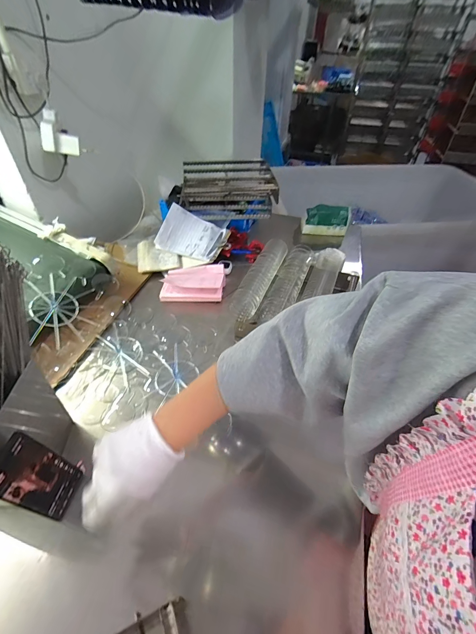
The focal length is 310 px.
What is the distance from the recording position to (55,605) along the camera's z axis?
0.416 metres

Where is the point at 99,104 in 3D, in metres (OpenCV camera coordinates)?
(-0.507, -0.779, 1.132)

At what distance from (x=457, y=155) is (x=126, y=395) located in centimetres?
261.5

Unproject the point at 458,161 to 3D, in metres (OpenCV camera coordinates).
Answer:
(1.531, -1.077, 2.144)

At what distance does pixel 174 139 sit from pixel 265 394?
1.404 metres

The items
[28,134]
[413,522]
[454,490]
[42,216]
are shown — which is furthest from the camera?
[42,216]

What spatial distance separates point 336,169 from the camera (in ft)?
6.745

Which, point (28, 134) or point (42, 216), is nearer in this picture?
point (28, 134)

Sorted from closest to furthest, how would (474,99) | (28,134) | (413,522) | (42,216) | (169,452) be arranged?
1. (413,522)
2. (169,452)
3. (28,134)
4. (42,216)
5. (474,99)

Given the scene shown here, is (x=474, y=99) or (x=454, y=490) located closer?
(x=454, y=490)

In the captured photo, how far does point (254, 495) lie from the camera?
0.734 meters

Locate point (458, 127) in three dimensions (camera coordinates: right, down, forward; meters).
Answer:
(1.492, -1.282, 2.091)

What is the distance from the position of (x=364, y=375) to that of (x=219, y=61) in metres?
1.328

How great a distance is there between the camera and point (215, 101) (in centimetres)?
134.6

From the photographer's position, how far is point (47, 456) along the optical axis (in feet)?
1.543

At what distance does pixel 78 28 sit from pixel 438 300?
4.525 feet

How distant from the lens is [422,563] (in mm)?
220

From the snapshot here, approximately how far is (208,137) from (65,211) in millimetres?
841

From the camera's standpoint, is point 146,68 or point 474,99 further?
point 474,99

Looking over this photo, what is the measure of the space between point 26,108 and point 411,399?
116.1 centimetres

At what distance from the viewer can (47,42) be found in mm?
883

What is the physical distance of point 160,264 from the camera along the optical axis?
974 millimetres

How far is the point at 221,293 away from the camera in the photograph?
87.4cm
